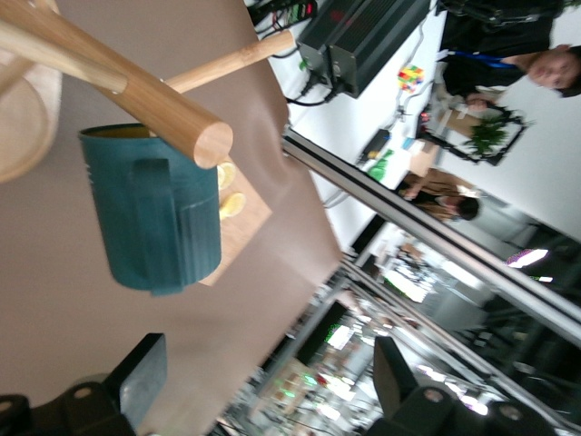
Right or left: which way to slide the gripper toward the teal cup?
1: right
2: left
2
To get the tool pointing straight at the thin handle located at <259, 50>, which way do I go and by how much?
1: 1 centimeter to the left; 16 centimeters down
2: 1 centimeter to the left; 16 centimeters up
2
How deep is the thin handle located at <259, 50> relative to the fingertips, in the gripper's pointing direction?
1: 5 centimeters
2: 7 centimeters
1
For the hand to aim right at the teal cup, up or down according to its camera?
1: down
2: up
2
